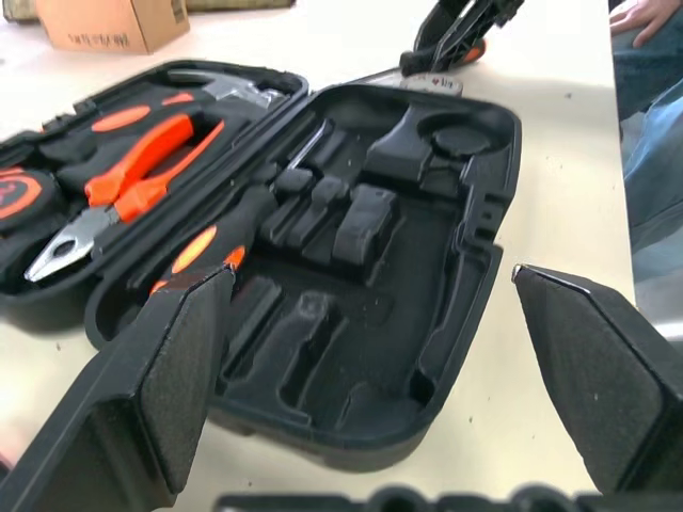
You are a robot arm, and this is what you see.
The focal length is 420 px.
When point column 174, row 445 and point column 323, row 332 are compared by distance to the camera, the closer is point column 174, row 445.
The depth of point column 553, row 385 is 8.6 cm.
The estimated depth of point column 422, row 97 from the camera is 28.3 cm.
The straight-line distance between point column 174, row 445 and point column 111, row 322 is 12.0 cm.
The vector from point column 654, row 428 to point column 323, row 332 has a length of 11.9 cm.
Point column 111, row 322 has a depth from the camera of 16.8 cm.
Point column 654, row 428 lies at roughly 6.0 cm from the camera.
Point column 474, row 114 is at a depth of 27.2 cm.
